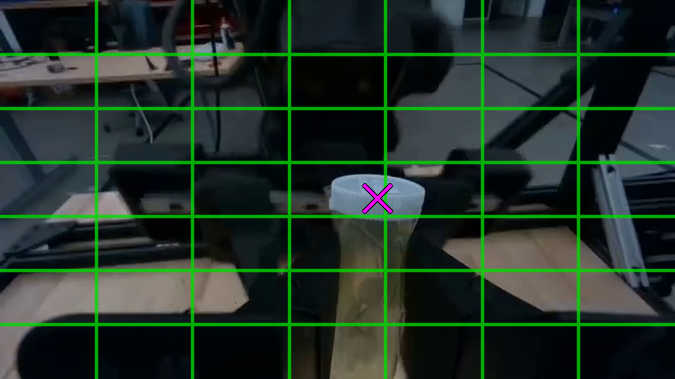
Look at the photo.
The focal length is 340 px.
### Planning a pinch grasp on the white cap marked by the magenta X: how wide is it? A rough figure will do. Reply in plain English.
The breadth of the white cap marked by the magenta X is about 3 centimetres.

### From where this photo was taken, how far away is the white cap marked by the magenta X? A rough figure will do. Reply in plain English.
The white cap marked by the magenta X appears at a camera distance of 10 centimetres.

